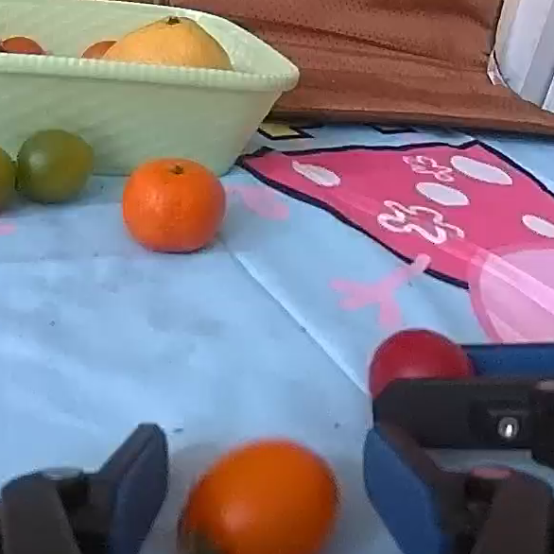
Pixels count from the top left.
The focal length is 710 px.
How much is the width of the tangerine?
Around 3.8 centimeters, I'd say.

What's the range from the camera to the cartoon tablecloth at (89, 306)?
The camera is 22.1 centimeters from the cartoon tablecloth.

quick check: the orange tomato or the tangerine closer to cam?
That's the orange tomato.

Estimate depth: the green basket.
Looks like 28.1 centimeters.

